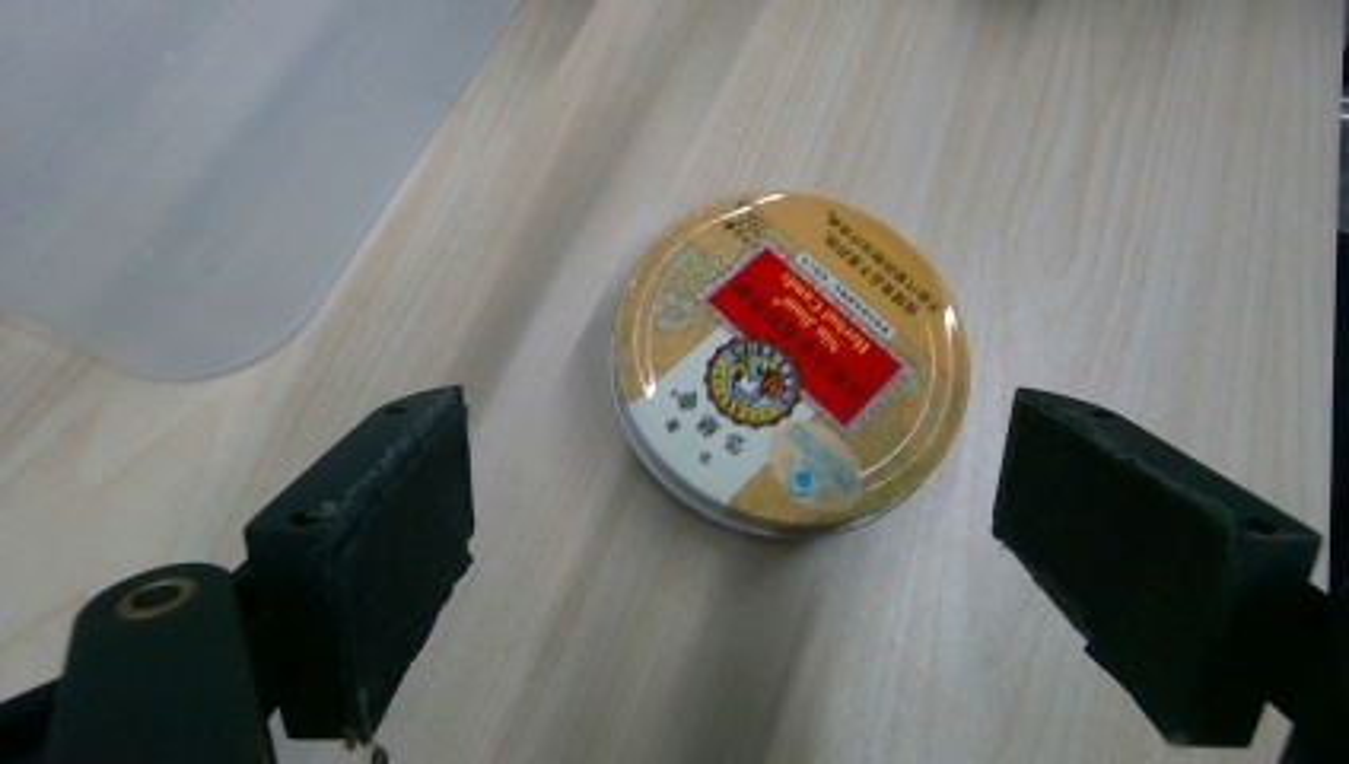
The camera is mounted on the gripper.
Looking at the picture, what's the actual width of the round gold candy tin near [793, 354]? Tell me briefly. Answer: 69 mm wide.
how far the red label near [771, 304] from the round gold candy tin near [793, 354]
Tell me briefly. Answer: ~12 mm
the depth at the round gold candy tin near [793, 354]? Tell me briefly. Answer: The depth is 134 mm.
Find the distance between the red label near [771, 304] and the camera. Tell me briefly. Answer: It's roughly 138 mm from the lens.
